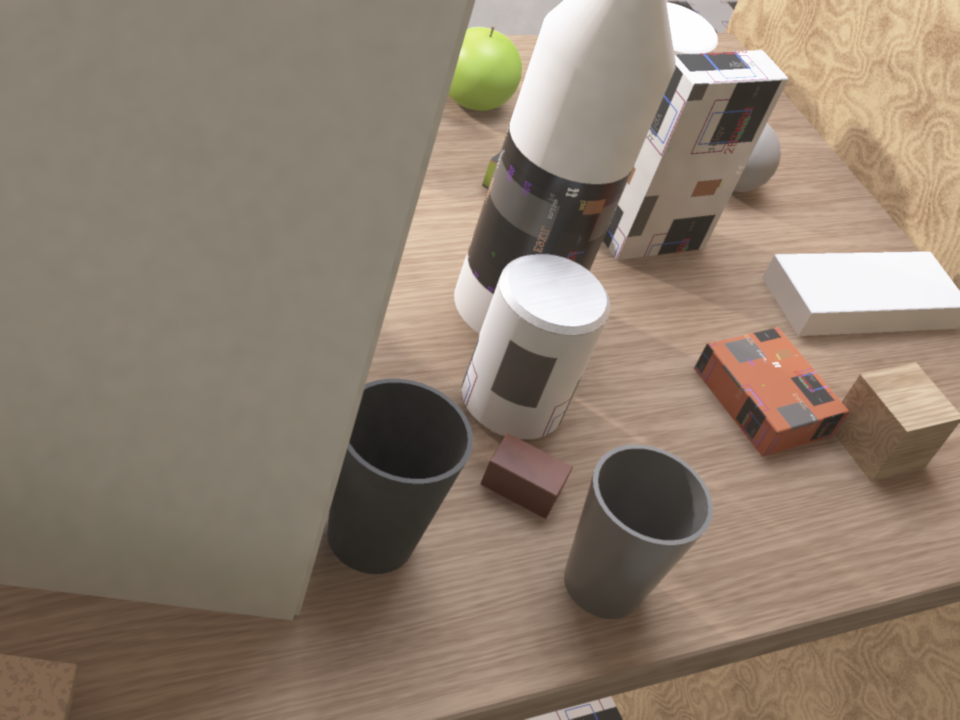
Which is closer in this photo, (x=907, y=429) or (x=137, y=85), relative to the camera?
(x=137, y=85)

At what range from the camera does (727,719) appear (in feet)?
5.046

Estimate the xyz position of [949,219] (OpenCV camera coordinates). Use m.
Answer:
(0.408, -0.122, 1.153)

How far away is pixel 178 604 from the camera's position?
2.440 feet

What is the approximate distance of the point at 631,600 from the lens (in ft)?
2.619

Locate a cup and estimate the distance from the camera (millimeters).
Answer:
(648,507), 818 millimeters

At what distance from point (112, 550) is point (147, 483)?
0.062 meters

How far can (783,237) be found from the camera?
1149 mm

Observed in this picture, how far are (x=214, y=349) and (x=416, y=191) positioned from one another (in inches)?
5.02

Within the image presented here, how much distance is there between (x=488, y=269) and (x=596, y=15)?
206 mm

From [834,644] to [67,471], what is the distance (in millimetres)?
927

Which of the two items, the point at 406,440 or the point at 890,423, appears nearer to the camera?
the point at 406,440

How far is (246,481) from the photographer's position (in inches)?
26.32

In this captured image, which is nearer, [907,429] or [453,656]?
[453,656]

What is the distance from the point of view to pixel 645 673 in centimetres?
80.5

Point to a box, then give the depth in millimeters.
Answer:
[694,152], 1006 millimeters

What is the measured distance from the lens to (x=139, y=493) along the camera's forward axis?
2.209 feet

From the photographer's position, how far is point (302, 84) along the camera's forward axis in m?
0.503

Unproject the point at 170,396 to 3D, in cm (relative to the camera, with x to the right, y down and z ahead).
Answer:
(-14.5, 1.7, 62.3)
